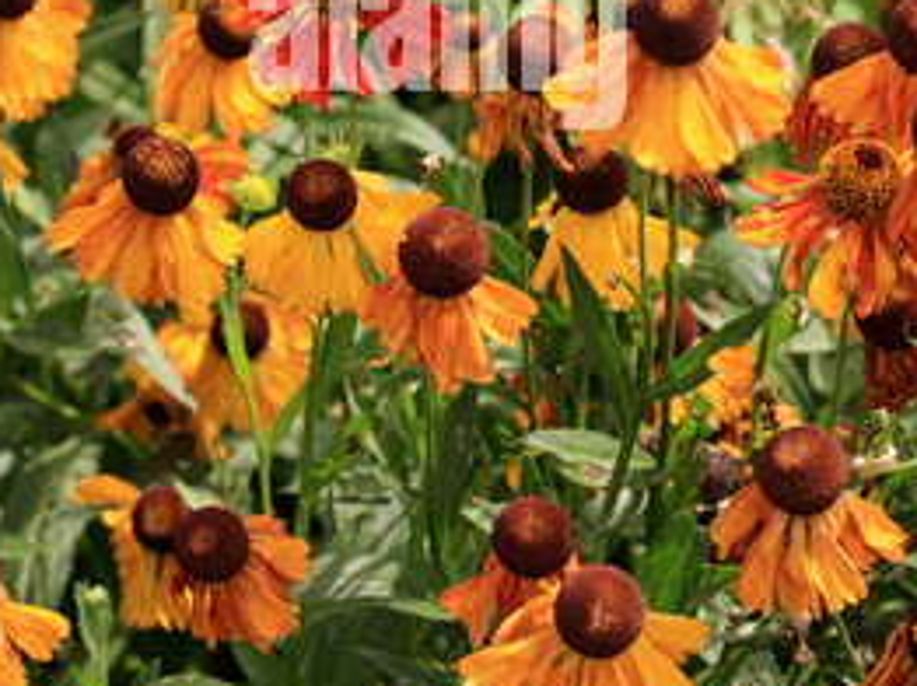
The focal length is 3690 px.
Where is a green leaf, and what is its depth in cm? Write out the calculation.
Position in the image: (600, 341)
Edges: (568, 253), (631, 425)
Span in the image = √((631 − 568)² + (425 − 253)²) = 183 px
Real span ≈ 3.9 cm
Depth = focal length × real span / span in the image = 3690 × 3.9 / 183 = 78.6 cm
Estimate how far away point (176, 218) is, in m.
0.82
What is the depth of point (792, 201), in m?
0.79
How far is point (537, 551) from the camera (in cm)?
75.9
